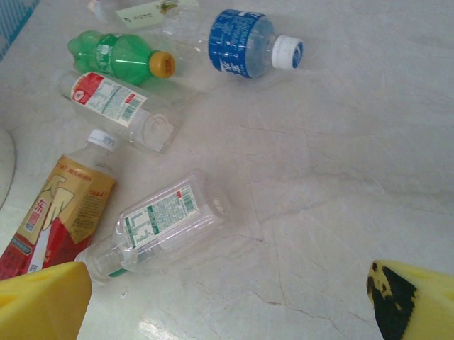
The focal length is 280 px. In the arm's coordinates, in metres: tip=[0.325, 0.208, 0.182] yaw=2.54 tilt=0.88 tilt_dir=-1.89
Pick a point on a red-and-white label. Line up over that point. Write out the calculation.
Red-and-white label: at (115, 102)
Spot straight below the gripper: (290, 278)
Error right in the picture ≈ -0.161 m
Error up in the picture ≈ 0.178 m
Picture right, in the arm's axes = (cos(yaw), sin(yaw)) = (cos(2.54), sin(2.54)) = (-0.824, 0.566)
Picture up, in the arm's axes = (-sin(yaw), cos(yaw)) = (-0.566, -0.824)
Move = error right · picture right + error up · picture up = -0.161 · (-0.824, 0.566) + 0.178 · (-0.566, -0.824) = (0.032, -0.238) m
Goal = tip + move = (0.325, 0.208) + (0.032, -0.238) = (0.357, -0.030) m
Distance to move = √(0.032² + (-0.238)²) = 0.240 m
Lined up before moving (within 0.02 m)? 0.240 ≥ 0.02, so no
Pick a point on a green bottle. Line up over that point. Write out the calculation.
Green bottle: at (125, 57)
Spot straight below the gripper: (290, 278)
Error right in the picture ≈ -0.166 m
Error up in the picture ≈ 0.250 m
Picture right, in the arm's axes = (cos(yaw), sin(yaw)) = (cos(2.54), sin(2.54)) = (-0.824, 0.566)
Picture up, in the arm's axes = (-sin(yaw), cos(yaw)) = (-0.566, -0.824)
Move = error right · picture right + error up · picture up = -0.166 · (-0.824, 0.566) + 0.250 · (-0.566, -0.824) = (-0.005, -0.300) m
Goal = tip + move = (0.325, 0.208) + (-0.005, -0.300) = (0.320, -0.092) m
Distance to move = √((-0.005)² + (-0.300)²) = 0.300 m
Lined up before moving (within 0.02 m)? 0.300 ≥ 0.02, so no
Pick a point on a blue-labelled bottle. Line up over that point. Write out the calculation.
Blue-labelled bottle: at (240, 42)
Spot straight below the gripper: (290, 278)
Error right in the picture ≈ -0.020 m
Error up in the picture ≈ 0.212 m
Picture right, in the arm's axes = (cos(yaw), sin(yaw)) = (cos(2.54), sin(2.54)) = (-0.824, 0.566)
Picture up, in the arm's axes = (-sin(yaw), cos(yaw)) = (-0.566, -0.824)
Move = error right · picture right + error up · picture up = -0.020 · (-0.824, 0.566) + 0.212 · (-0.566, -0.824) = (-0.104, -0.186) m
Goal = tip + move = (0.325, 0.208) + (-0.104, -0.186) = (0.221, 0.022) m
Distance to move = √((-0.104)² + (-0.186)²) = 0.213 m
Lined up before moving (within 0.02 m)? 0.213 ≥ 0.02, so no
